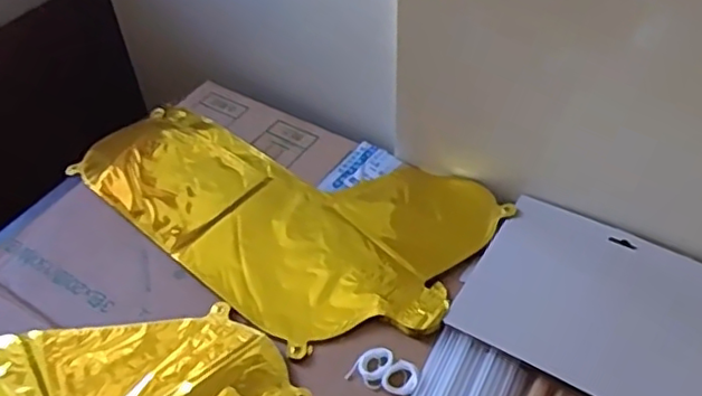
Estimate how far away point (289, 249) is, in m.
0.650
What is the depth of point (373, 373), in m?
0.523
